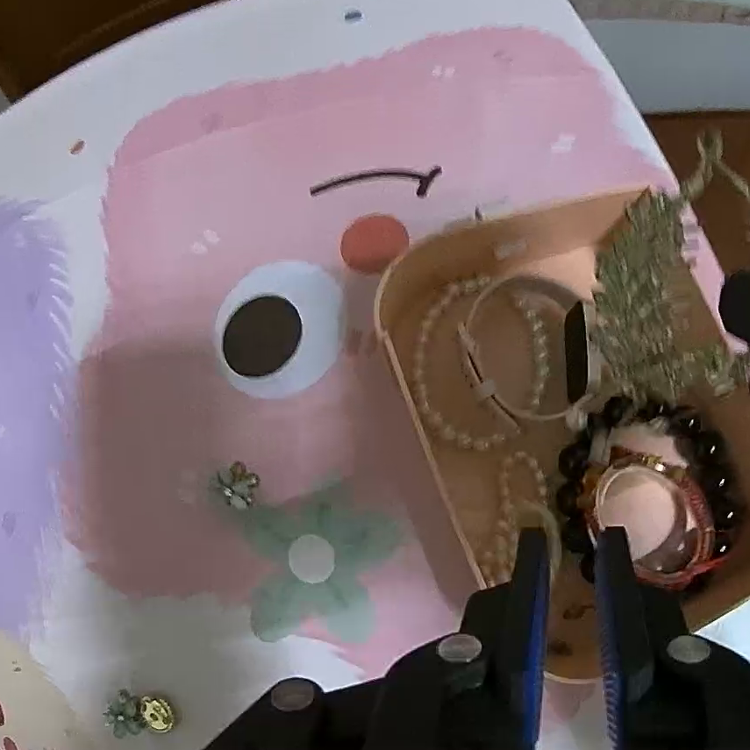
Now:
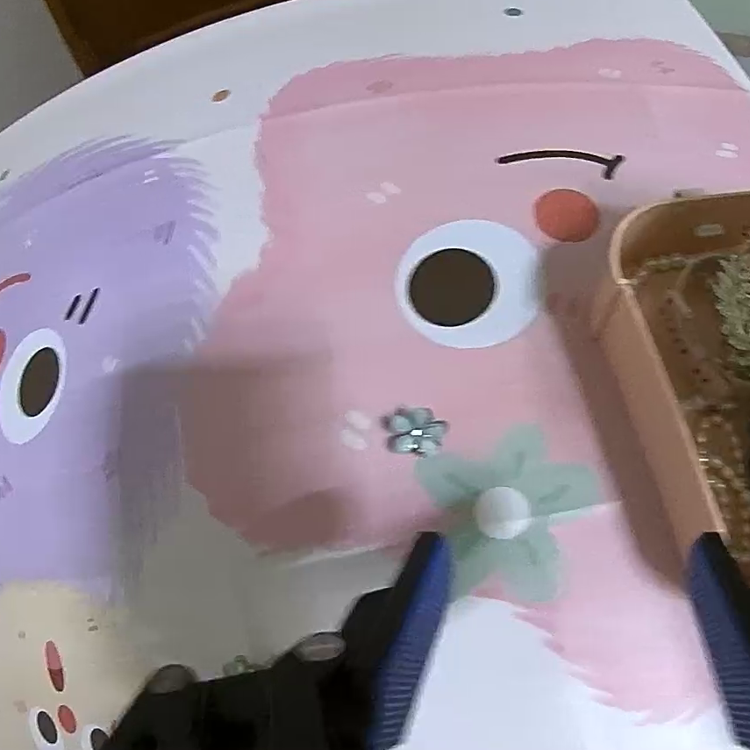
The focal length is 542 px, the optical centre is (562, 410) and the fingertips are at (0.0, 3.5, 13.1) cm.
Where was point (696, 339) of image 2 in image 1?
[483, 374]
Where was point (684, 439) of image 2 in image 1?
[442, 493]
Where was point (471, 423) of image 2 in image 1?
[280, 475]
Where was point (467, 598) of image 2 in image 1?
[291, 638]
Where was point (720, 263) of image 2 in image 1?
[516, 285]
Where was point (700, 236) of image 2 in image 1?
[499, 256]
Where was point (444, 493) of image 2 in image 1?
[262, 542]
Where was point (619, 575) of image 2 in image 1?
[419, 615]
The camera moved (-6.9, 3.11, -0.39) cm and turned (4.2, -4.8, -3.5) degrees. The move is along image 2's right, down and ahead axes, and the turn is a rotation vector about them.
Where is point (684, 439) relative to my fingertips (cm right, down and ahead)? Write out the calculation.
In image 1: (442, 493)
Lens distortion: small
Corrected for the turn = (442, 493) rotated by (-4.2, 4.8, 3.5) degrees = (482, 526)
Disparity in x = 482 − 684 = -202 px
Pixels from centre = 482 − 562 = -80 px
Depth = (focal length × move right − pixels from centre × move ahead) / disparity = (542 × (-6.9) − (-80) × (-0.39)) / (-202) = (-3739.8 − 31.2) / (-202) = -3771 / (-202) = 18.7 cm
Right of the camera = (x − centre x) × depth / focal length = (684 − 562) × 18.7 / 542 = 4.2 cm
Down from the camera = (y − centre y) × depth / focal length = (439 − 410) × 18.7 / 542 = 1.0 cm
From the fingertips = (right, down, depth) − fingertips = (4.2, 1.0, 18.7) − (0.0, 3.5, 13.1) = (4.2, -2.5, 5.6) cm
Would the fingertips close on that exact spot? no
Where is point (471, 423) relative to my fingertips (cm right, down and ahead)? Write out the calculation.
In image 1: (280, 475)
Lens distortion: too large to triangulate
Depth by eye ≈ 22.3 cm
Right of the camera = (x − centre x) × depth / focal length = (471 − 562) × 22.3 / 542 = -3.7 cm
Down from the camera = (y − centre y) × depth / focal length = (423 − 410) × 22.3 / 542 = 0.5 cm
From the fingertips = (right, down, depth) − fingertips = (-3.7, 0.5, 22.3) − (0.0, 3.5, 13.1) = (-3.7, -3.0, 9.2) cm
Would the fingertips close on that exact spot? no
